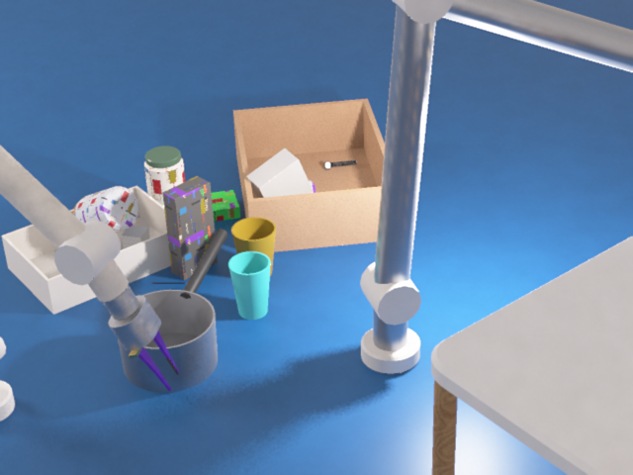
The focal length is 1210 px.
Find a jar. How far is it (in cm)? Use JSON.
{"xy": [109, 208], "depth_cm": 229.8}
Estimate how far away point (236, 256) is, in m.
2.20
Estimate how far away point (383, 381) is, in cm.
205.2
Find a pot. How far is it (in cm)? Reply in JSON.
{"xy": [178, 329], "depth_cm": 217.5}
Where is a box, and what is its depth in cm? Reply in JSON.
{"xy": [280, 177], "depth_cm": 238.8}
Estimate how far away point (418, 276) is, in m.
2.31
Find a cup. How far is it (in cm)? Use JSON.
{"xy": [250, 283], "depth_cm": 215.9}
